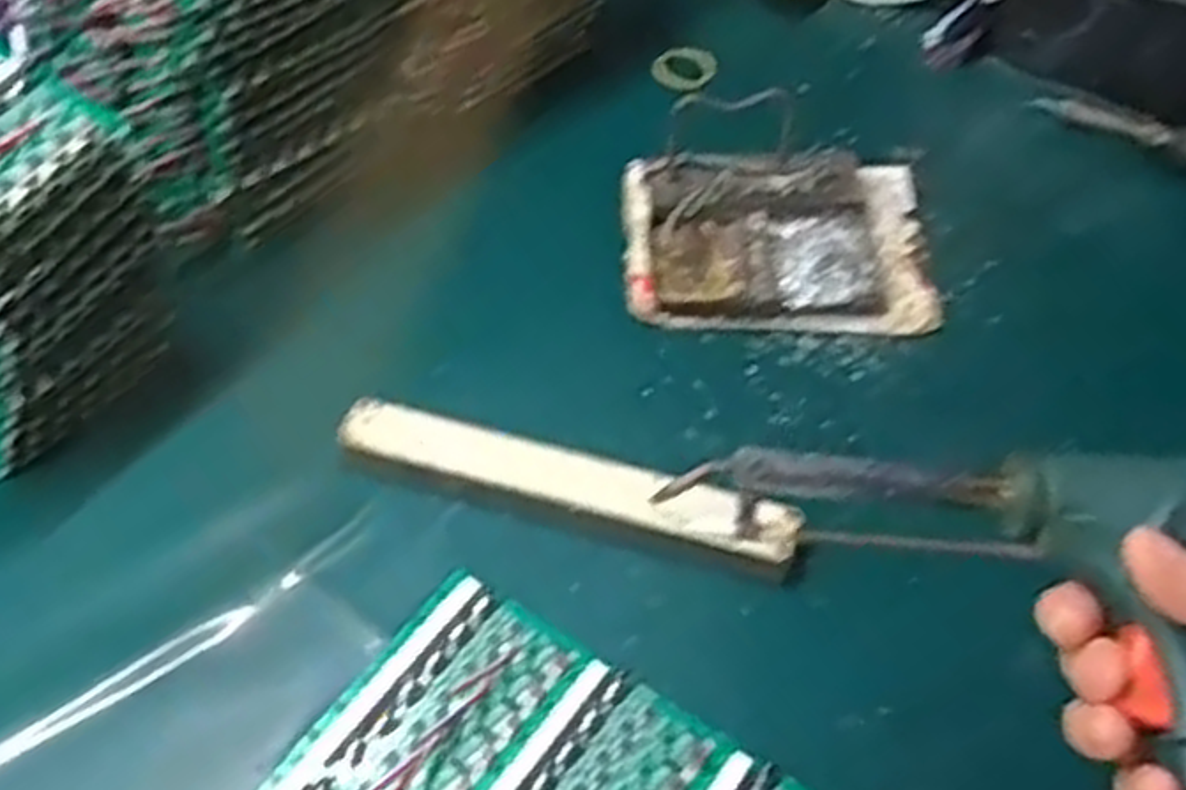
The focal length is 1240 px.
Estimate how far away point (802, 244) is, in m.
0.626
